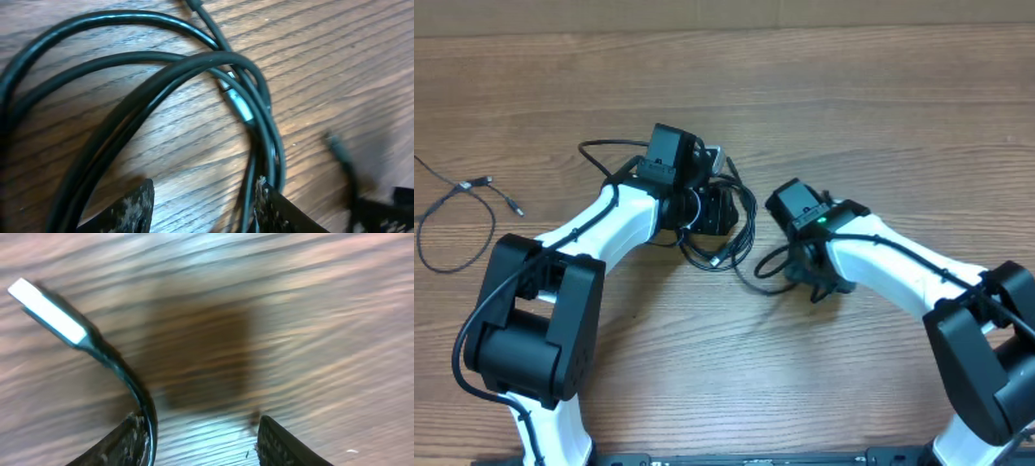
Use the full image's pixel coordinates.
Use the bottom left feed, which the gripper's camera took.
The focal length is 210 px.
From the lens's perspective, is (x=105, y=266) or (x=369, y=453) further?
(x=369, y=453)

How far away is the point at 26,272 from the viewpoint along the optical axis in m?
0.08

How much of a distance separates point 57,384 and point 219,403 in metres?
0.07

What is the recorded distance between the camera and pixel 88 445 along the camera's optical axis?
0.330 feet

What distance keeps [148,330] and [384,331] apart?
0.11 metres

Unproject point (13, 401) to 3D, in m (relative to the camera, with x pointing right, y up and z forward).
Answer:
(-0.086, -0.024, 0.093)

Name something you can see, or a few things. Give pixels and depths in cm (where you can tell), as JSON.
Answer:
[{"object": "black cable", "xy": [132, 385]}, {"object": "white-tipped plug", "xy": [48, 312], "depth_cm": 8.2}]

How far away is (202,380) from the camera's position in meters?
0.10

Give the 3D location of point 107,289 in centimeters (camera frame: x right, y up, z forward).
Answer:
(-3.9, 2.4, 8.4)

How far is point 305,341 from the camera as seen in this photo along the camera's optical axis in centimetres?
9.6

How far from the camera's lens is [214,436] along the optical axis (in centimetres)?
10.4

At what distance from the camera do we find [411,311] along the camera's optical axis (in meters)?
0.10

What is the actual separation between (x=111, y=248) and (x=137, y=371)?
51 millimetres

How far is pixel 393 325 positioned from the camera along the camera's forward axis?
9.7cm

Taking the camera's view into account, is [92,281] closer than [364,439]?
Yes

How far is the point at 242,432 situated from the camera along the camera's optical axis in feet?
0.34

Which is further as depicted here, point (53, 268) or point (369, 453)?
point (369, 453)

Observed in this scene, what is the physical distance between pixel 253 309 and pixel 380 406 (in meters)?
0.09
